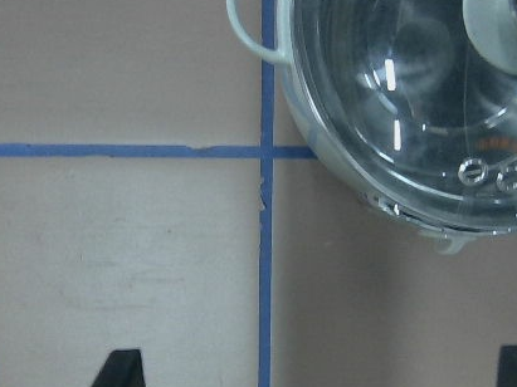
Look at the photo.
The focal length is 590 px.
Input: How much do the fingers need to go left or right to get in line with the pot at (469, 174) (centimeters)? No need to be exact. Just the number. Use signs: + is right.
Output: 9
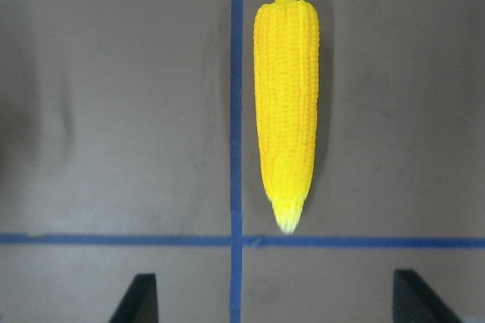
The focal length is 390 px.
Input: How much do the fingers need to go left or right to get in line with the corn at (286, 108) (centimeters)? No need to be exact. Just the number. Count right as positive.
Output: 2
